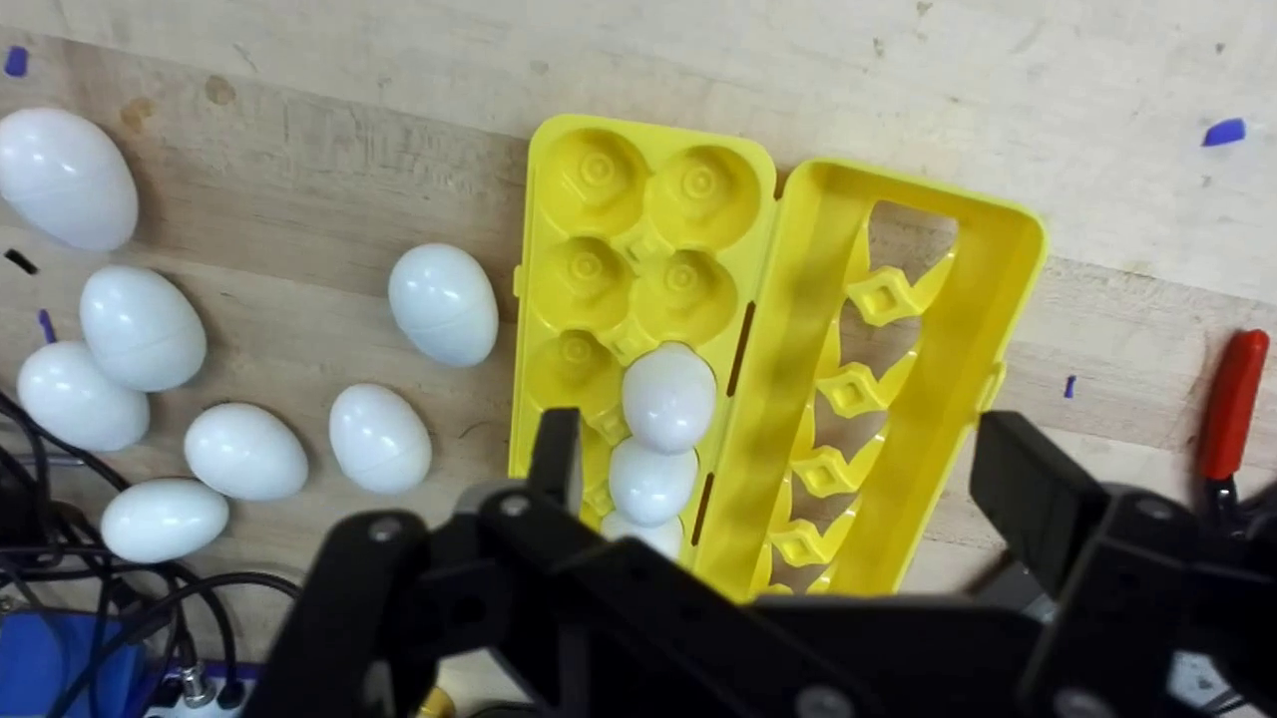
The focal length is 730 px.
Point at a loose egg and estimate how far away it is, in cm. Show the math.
Pixel: (444, 303)
Edges: (423, 244), (464, 366)
Size in the image = √((464 − 423)² + (366 − 244)²) = 129 px
True size ≈ 5.8 cm
Distance = focal length × true size ÷ size in the image = 730 × 5.8 ÷ 129 = 32.8 cm
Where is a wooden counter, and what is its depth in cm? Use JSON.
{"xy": [329, 65], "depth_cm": 30.9}
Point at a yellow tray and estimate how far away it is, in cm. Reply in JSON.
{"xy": [596, 173], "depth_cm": 32.1}
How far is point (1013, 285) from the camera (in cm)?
28.4
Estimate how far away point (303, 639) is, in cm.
8.5
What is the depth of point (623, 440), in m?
0.369
